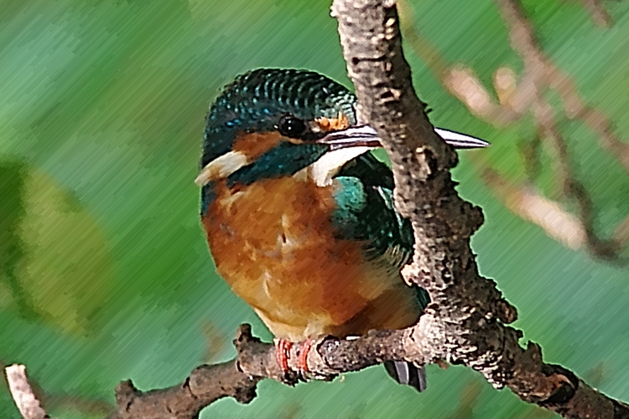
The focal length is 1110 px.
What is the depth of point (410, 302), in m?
0.366
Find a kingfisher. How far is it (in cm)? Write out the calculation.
Location: (306, 212)
Endpoints: (248, 74), (402, 383)
Span in the image = √((402 - 248)² + (383 - 74)²) = 345 px
True span ≈ 11.5 cm
Depth = focal length · true span / span in the image = 1110 · 11.5 / 345 = 37.0 cm
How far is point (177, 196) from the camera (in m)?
0.390
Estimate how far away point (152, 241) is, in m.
0.392
